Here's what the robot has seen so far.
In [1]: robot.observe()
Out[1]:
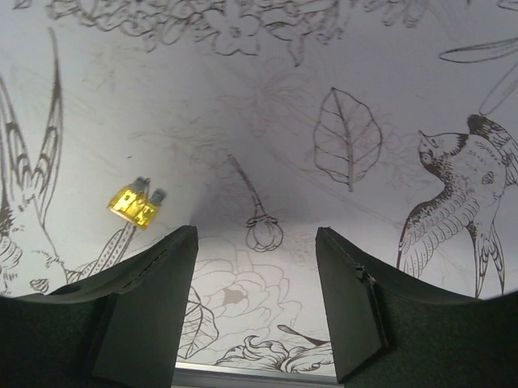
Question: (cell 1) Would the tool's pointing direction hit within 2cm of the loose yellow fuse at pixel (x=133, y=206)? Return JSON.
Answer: {"value": false}

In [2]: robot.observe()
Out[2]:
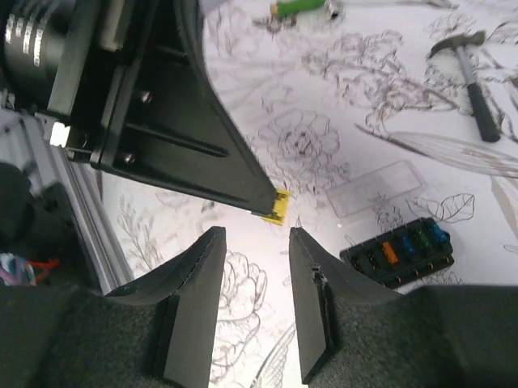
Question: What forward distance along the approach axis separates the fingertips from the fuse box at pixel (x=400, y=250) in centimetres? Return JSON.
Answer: {"value_cm": 6.6}

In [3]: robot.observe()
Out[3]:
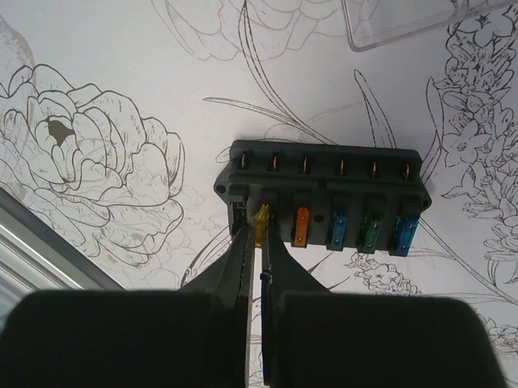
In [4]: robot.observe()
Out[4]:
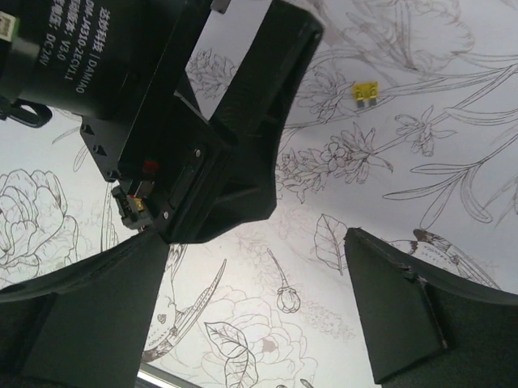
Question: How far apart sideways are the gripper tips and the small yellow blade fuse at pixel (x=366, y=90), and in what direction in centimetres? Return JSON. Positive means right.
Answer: {"right_cm": 8.8}

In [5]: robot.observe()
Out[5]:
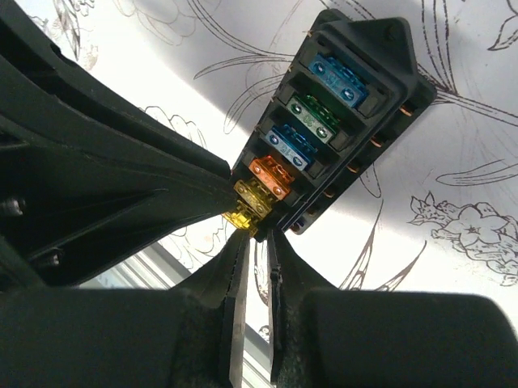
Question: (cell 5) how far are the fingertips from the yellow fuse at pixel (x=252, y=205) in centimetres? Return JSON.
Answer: {"value_cm": 1.6}

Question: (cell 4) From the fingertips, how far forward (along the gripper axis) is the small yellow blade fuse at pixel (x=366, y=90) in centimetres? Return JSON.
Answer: {"value_cm": 14.2}

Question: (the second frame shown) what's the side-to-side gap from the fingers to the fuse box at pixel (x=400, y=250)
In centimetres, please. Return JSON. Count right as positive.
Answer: {"right_cm": 13.2}

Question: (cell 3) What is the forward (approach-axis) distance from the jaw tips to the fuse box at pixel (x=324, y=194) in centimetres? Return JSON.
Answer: {"value_cm": 1.3}

